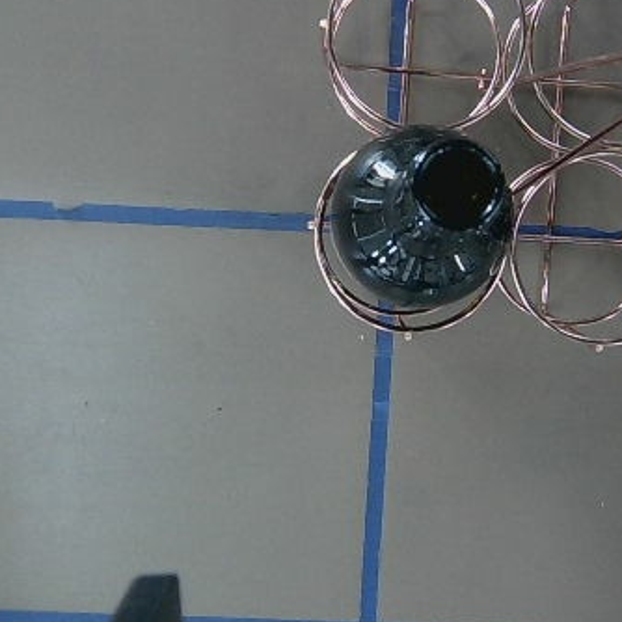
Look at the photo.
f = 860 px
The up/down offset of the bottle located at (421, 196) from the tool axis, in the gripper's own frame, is 2.8 inches up.
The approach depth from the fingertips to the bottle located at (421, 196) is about 3.2 inches.
